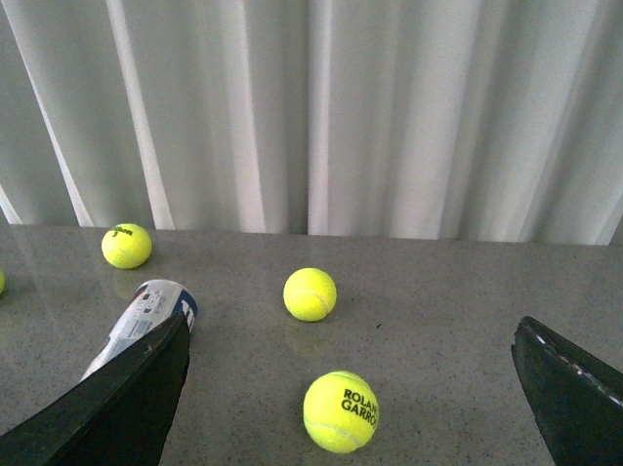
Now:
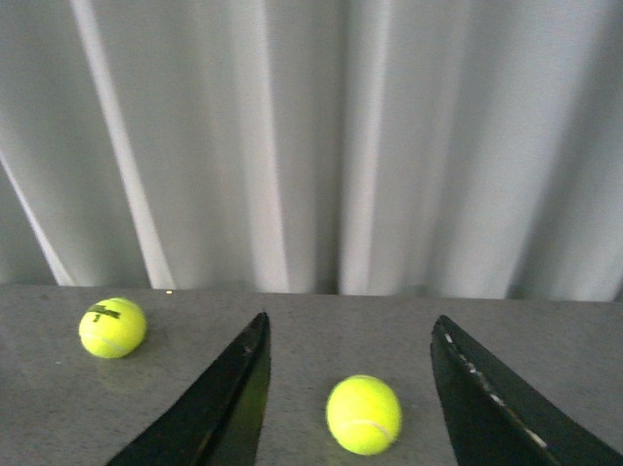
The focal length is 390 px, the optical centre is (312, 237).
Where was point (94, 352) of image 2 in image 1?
[112, 262]
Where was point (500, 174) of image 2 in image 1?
[424, 133]
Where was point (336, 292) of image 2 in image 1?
[305, 233]
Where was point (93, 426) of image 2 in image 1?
[112, 307]
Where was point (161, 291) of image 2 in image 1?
[163, 231]
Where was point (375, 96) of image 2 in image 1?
[325, 69]
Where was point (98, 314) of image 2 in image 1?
[116, 231]
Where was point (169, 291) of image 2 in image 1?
[169, 231]
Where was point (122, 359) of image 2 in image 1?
[133, 270]
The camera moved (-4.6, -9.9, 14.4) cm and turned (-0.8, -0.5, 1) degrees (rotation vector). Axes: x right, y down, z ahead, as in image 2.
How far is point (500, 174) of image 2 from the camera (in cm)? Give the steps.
Match in image 1: (424, 133)
Lens distortion: small
With the camera's turn undone = (424, 133) rotated by (0.8, 0.5, -1) degrees = (426, 125)
Shift in x = 426 - 500 = -74 px
Pixels from centre = 426 - 312 = 114 px
Depth = (focal length × move right - pixels from centre × move ahead) / shift = (390 × (-4.6) - 114 × 14.4) / (-74) = (-1794 - 1641.6) / (-74) = -3435.6 / (-74) = 46.4 cm
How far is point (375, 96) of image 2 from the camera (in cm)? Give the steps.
Match in image 1: (325, 69)
Lens distortion: small
With the camera's turn undone = (325, 69) rotated by (0.8, 0.5, -1) degrees = (325, 62)
Shift in x = 325 - 375 = -50 px
Pixels from centre = 325 - 312 = 13 px
Depth = (focal length × move right - pixels from centre × move ahead) / shift = (390 × (-4.6) - 13 × 14.4) / (-50) = (-1794 - 187.2) / (-50) = -1981.2 / (-50) = 39.6 cm
